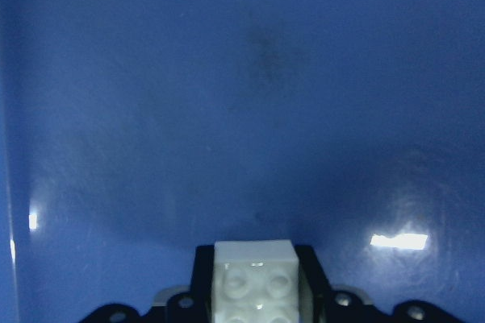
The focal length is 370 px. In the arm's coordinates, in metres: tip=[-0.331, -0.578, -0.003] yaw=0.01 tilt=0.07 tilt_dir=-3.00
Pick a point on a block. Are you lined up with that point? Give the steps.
Block: pixel (256, 272)
Going straight down, the gripper lands at: (257, 264)
Offset right in the picture: about 0.000 m
Offset up in the picture: about 0.010 m (measured in the arm's xy plane; from this camera angle, the point appears below the landing spot)
Picture right, in the arm's axes = (cos(yaw), sin(yaw)) = (cos(0.01), sin(0.01)) = (1.000, 0.010)
Picture up, in the arm's axes = (-sin(yaw), cos(yaw)) = (-0.010, 1.000)
Move = offset right * picture right + offset up * picture up = 0.000 * (1.000, 0.010) + 0.010 * (-0.010, 1.000) = (0.000, 0.010) m
Target = tip + move = (-0.331, -0.578) + (0.000, 0.010) = (-0.331, -0.568) m
Distance to move = sqrt(0.000^2 + 0.010^2) = 0.010 m
Lined up (within 0.02 m)? 0.010 < 0.02, so yes
